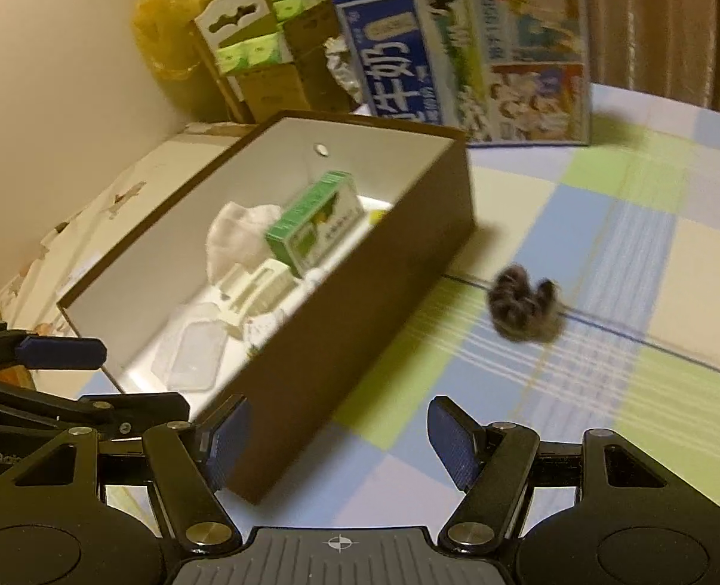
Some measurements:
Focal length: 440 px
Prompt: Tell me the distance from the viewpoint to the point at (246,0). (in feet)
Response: around 4.3 feet

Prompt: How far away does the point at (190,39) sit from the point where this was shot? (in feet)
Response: around 4.2 feet

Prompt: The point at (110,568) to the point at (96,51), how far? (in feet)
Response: around 5.7 feet

